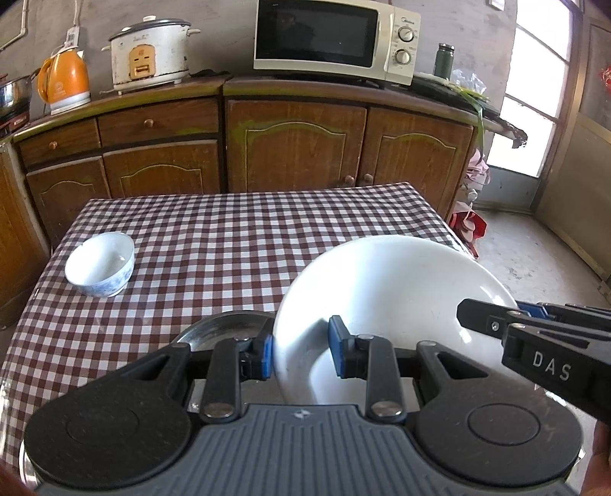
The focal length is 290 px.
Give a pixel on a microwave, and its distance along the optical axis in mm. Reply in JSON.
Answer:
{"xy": [336, 38], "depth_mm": 593}

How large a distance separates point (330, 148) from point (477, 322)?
2.241 feet

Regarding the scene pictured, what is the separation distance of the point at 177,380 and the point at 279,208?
55.1 cm

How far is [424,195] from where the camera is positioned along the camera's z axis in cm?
86.0

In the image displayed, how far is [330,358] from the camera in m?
0.16

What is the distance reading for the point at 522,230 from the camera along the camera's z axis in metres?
1.55

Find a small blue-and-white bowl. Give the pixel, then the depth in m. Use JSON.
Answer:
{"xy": [101, 263], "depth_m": 0.398}

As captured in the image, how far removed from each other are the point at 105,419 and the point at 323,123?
2.482ft

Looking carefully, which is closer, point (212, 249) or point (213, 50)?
point (212, 249)

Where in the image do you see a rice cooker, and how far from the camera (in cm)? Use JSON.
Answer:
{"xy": [149, 50], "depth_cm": 55.6}

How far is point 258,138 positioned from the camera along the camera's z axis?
2.280ft

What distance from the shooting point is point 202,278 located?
1.429ft

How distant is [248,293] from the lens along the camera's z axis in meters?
0.42

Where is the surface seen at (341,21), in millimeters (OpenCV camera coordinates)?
(101, -636, 557)

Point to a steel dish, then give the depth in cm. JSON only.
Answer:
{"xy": [225, 327], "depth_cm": 34.7}

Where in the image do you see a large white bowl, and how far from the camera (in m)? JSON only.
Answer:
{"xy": [389, 289], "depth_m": 0.177}

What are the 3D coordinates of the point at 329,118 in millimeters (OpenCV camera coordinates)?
(67, -369, 678)

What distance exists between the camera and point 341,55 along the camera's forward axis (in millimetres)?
625

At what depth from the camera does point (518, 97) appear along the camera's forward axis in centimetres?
119.6

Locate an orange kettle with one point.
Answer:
(63, 82)

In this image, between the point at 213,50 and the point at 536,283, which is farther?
the point at 536,283

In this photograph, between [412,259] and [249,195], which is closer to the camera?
[412,259]

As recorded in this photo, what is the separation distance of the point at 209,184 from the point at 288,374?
753 millimetres
